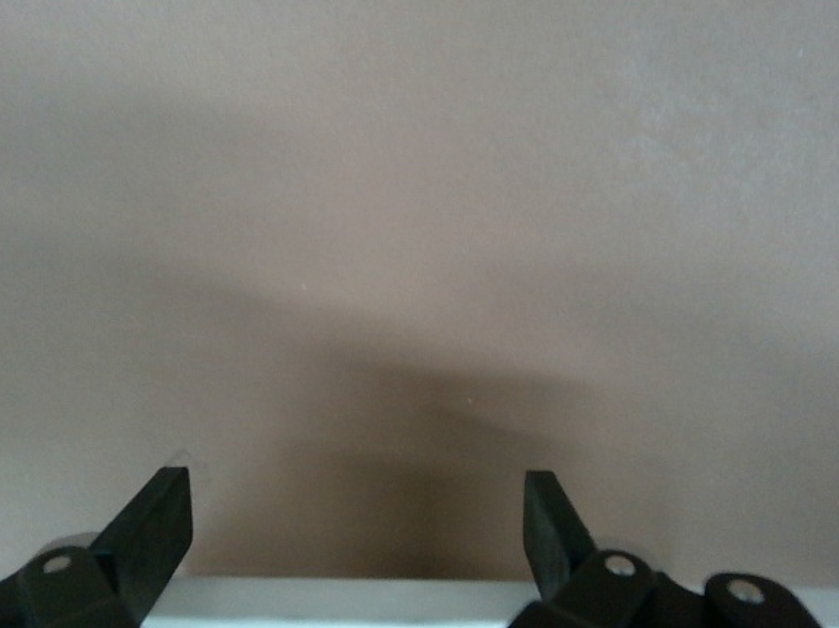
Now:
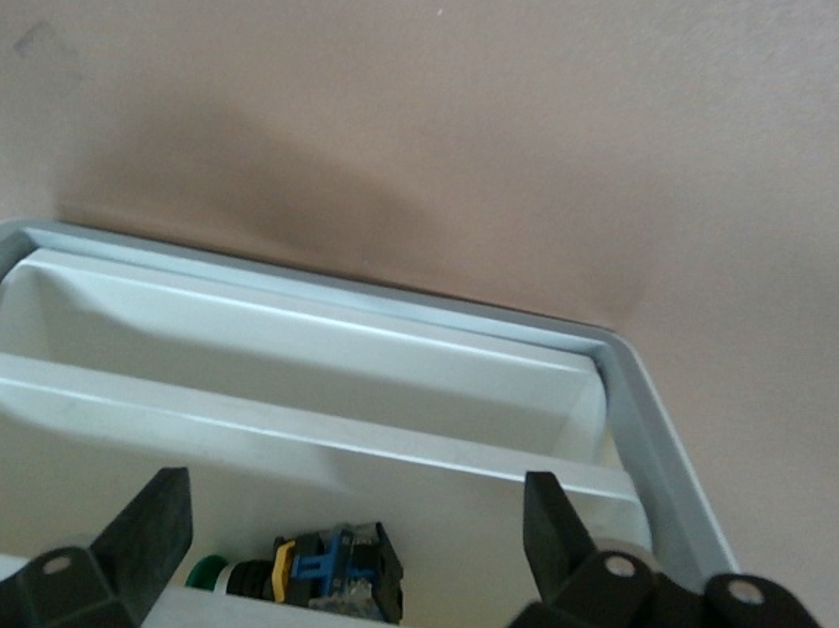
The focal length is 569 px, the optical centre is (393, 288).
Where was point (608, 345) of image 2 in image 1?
hidden
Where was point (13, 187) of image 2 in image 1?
hidden
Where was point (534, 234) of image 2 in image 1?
hidden
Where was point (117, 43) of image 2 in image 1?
[237, 454]
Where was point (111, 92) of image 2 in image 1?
[234, 486]
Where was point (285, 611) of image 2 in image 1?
out of view
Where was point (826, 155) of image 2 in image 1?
[776, 436]
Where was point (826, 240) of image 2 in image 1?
[803, 492]
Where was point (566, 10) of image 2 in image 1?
[558, 383]
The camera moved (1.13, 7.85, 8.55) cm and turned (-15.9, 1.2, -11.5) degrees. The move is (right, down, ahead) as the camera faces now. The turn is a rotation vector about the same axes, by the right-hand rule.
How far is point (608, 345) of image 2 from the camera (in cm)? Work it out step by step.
Match in image 1: hidden, so can't triangulate
Estimated depth ≈ 24.4 cm
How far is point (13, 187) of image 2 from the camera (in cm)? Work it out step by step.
Match in image 1: hidden, so can't triangulate
Estimated depth ≈ 25.0 cm
